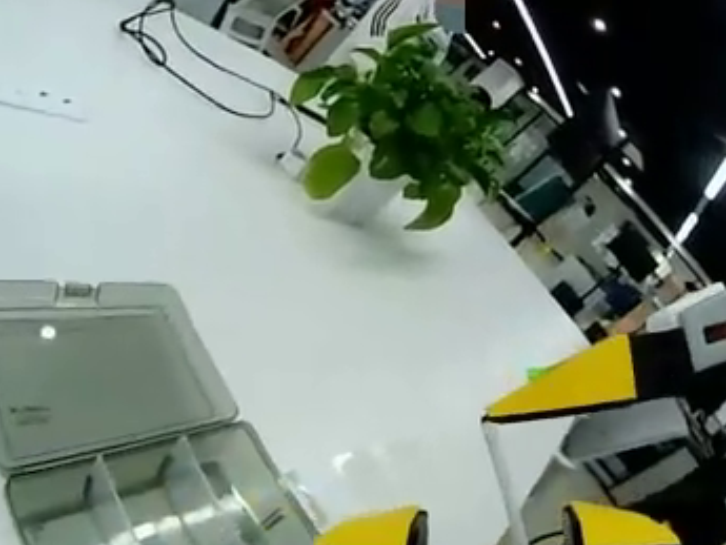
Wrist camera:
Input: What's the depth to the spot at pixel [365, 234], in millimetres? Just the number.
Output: 738
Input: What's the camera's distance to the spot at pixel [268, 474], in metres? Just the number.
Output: 0.242
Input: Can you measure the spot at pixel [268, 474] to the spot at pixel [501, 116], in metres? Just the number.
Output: 0.586
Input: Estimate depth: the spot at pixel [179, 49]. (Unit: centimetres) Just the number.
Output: 72.1
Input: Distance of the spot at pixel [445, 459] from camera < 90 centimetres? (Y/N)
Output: Y
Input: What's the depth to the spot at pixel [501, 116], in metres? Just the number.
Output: 0.625
